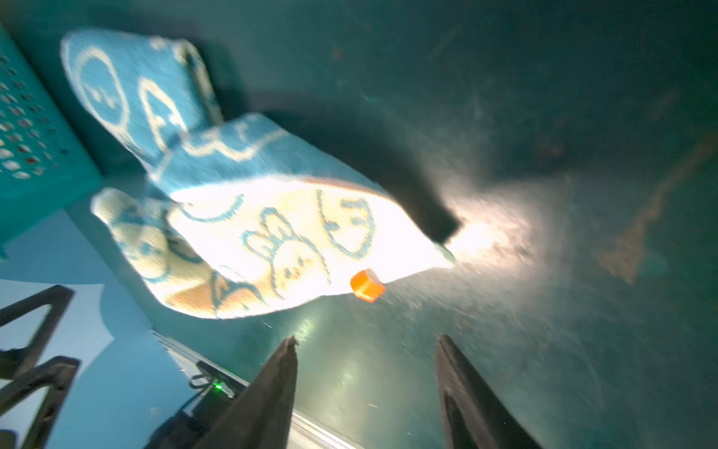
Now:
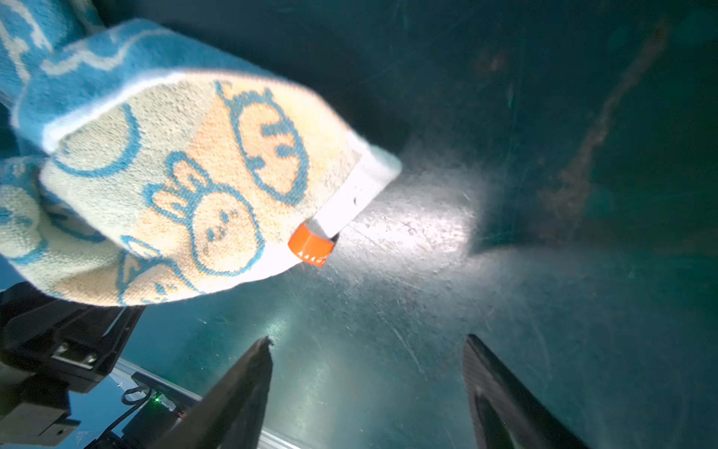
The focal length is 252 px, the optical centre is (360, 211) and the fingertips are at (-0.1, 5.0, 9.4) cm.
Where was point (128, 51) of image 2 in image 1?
[257, 153]
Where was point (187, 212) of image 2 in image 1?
[272, 252]
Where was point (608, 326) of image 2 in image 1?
[661, 369]
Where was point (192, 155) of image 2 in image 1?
[281, 211]
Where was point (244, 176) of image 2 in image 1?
[320, 234]
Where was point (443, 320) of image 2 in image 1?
[497, 347]
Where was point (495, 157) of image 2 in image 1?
[554, 219]
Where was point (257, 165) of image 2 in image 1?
[333, 228]
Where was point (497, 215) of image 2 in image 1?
[554, 266]
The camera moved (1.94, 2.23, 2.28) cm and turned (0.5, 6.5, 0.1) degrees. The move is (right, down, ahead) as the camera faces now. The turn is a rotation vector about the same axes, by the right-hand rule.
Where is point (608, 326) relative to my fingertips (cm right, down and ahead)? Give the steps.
In image 1: (661, 369)
Lens distortion: small, but non-square pixels can throw off triangulation
Depth by eye ≈ 10.2 cm
Right of the camera ≈ 10.1 cm
Down from the camera ≈ 4.4 cm
Offset = (right, down, depth) - fingertips = (10.1, 4.4, 10.2) - (-0.1, 5.0, 9.4) = (10.2, -0.6, 0.8) cm
Between the fingers? no
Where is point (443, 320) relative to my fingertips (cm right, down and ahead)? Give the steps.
In image 1: (497, 347)
Lens distortion: small, but non-square pixels can throw off triangulation
Depth by eye ≈ 13.4 cm
Right of the camera ≈ 4.4 cm
Down from the camera ≈ 5.5 cm
Offset = (right, down, depth) - fingertips = (4.4, 5.5, 13.4) - (-0.1, 5.0, 9.4) = (4.5, 0.5, 4.0) cm
Between the fingers? no
